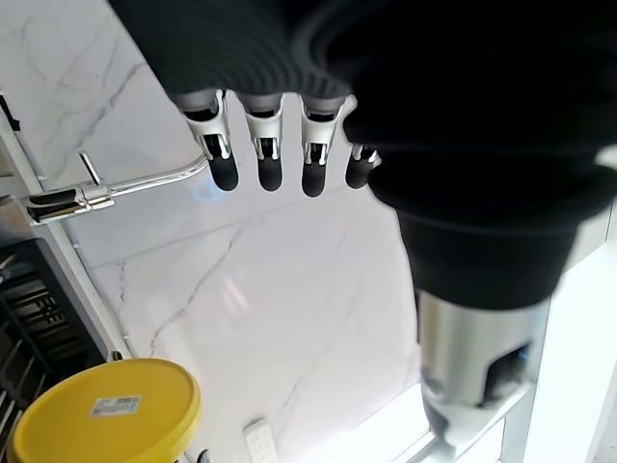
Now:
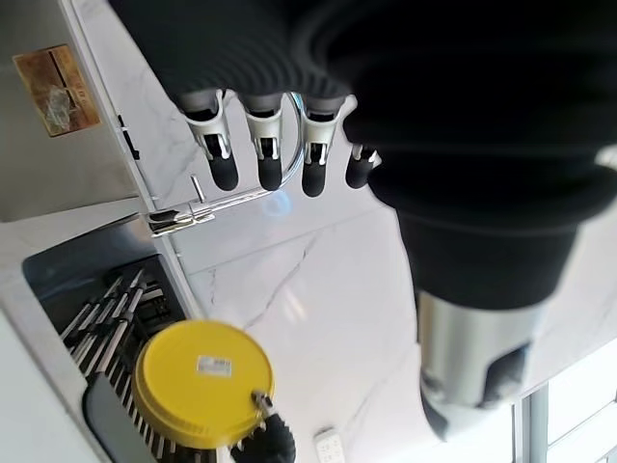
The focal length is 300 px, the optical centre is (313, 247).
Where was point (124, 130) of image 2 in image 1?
[1, 95]
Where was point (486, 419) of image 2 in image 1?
on the gripper
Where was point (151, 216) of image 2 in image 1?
[33, 199]
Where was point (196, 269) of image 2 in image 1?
[100, 262]
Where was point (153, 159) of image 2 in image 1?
[39, 131]
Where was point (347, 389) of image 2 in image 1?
[278, 379]
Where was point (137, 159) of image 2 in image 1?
[17, 130]
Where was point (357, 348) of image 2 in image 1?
[287, 338]
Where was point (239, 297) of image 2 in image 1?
[155, 292]
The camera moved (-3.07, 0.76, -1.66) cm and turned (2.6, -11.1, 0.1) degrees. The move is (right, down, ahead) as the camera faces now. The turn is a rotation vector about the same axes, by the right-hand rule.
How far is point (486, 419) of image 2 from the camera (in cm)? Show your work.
Match in image 1: it moves with the camera, so can't triangulate
Depth ≈ 7.3 cm
